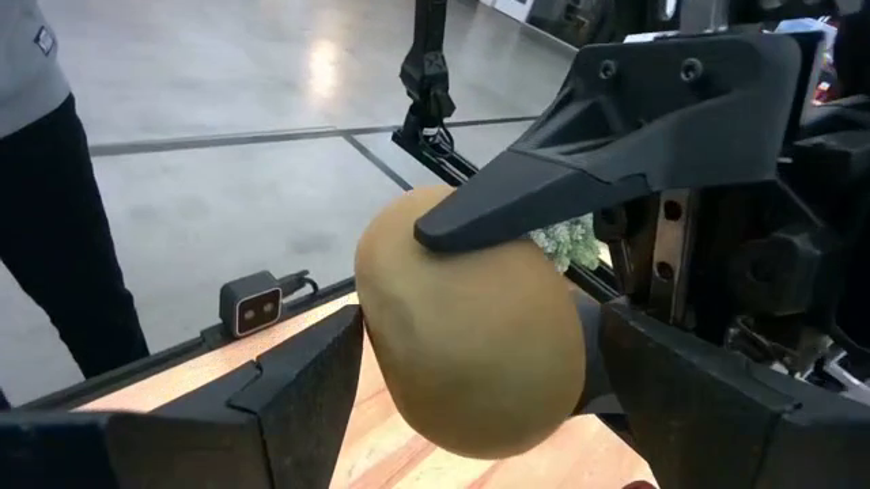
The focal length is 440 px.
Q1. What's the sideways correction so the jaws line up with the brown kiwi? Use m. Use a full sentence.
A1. The arm's lateral step to align the jaws with the brown kiwi is 0.004m left.

